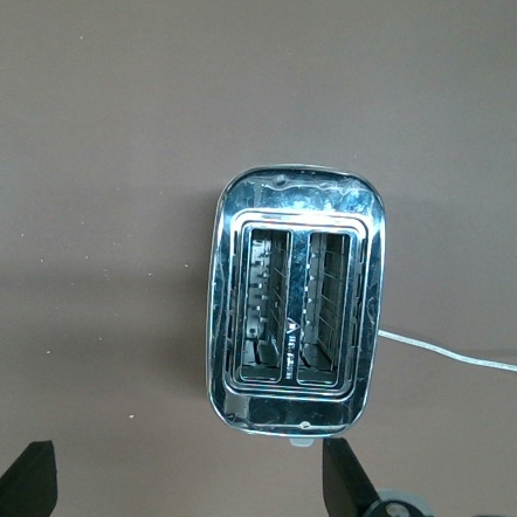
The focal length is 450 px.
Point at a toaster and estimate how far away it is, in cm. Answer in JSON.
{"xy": [298, 314], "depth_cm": 41.0}
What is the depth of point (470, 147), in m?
0.56
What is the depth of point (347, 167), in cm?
56.4
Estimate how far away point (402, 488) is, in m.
0.61
